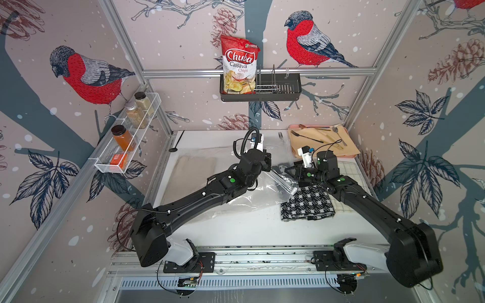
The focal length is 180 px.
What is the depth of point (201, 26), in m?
0.821
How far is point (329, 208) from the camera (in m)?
0.838
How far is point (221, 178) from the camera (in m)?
0.547
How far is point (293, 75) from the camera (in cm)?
94.2
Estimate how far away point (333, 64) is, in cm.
96.0
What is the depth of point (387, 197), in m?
0.910
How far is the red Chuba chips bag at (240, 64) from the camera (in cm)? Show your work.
Endpoints: (222, 64), (257, 64)
Physical span ≈ 15.7 cm
Span in the image = 257 − 222 = 35 px
Depth = focal length × physical span / span in the image = 180 × 15.7 / 35 = 80.7 cm
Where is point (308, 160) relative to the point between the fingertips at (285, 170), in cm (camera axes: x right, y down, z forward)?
8.5, -4.8, -6.5
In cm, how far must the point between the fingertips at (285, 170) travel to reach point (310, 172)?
13.0
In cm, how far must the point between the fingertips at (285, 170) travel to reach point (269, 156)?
20.6
